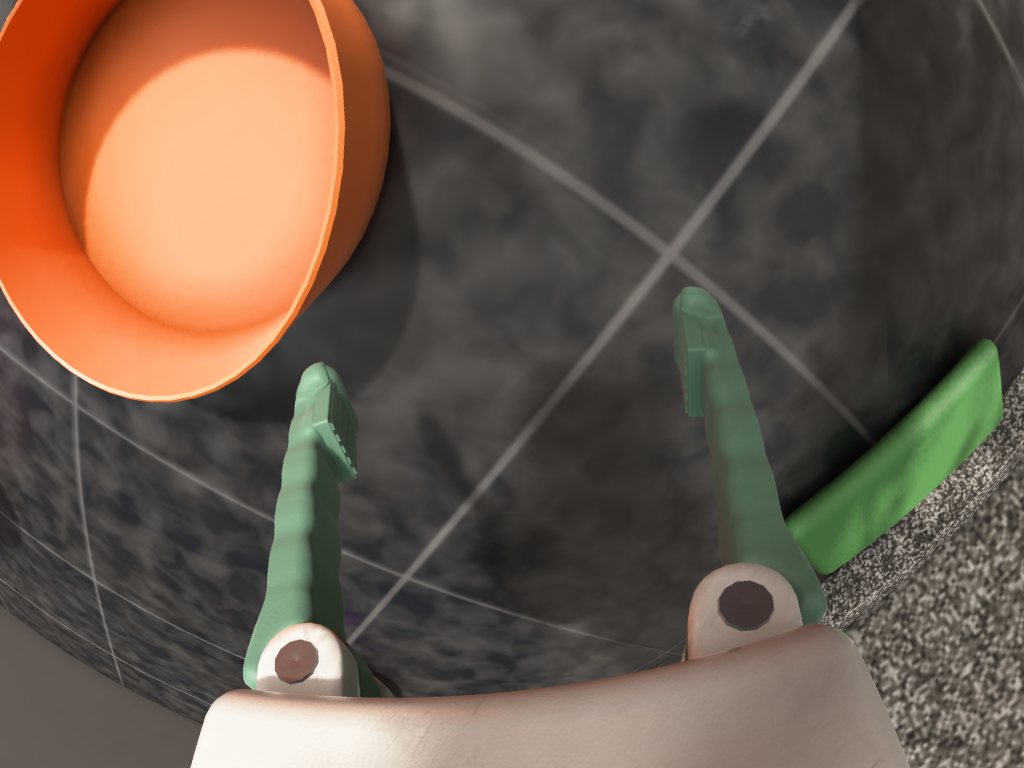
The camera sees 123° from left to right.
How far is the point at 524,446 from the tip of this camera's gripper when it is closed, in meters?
0.174

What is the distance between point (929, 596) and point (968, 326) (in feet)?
1.023

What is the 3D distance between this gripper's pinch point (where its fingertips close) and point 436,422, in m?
0.164

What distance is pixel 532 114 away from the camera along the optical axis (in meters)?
0.229

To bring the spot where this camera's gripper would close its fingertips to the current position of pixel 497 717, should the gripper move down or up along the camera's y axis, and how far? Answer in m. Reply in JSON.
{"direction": "down", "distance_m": 0.049}

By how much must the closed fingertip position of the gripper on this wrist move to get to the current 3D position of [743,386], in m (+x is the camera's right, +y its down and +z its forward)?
(0.062, 0.009, -0.062)

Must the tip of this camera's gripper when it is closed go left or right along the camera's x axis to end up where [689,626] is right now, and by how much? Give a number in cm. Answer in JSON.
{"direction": "right", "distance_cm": 3.0}

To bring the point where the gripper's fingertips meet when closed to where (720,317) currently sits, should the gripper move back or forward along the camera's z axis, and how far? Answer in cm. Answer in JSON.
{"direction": "back", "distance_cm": 2.9}

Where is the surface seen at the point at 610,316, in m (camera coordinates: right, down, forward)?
(0.061, -0.042, 0.292)

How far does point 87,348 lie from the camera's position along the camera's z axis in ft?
0.708

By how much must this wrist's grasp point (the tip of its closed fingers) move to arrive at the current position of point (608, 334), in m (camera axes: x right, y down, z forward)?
(0.063, -0.023, 0.122)

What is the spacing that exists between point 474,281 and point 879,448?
371mm

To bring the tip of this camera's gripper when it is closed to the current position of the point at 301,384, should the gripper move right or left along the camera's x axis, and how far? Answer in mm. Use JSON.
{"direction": "left", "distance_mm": 74}

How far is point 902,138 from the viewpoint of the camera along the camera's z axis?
0.733ft

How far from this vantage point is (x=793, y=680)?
43 millimetres

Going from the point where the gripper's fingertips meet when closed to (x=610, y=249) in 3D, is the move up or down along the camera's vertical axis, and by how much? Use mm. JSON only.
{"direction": "up", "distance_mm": 70}

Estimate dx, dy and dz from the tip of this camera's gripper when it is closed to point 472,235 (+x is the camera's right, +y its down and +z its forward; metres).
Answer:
(-0.021, -0.076, 0.087)

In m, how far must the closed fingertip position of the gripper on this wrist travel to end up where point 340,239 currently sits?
0.097

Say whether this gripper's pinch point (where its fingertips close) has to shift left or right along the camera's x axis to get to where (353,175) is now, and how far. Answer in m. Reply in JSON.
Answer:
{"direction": "left", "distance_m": 0.065}

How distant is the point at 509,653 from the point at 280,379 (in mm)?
410
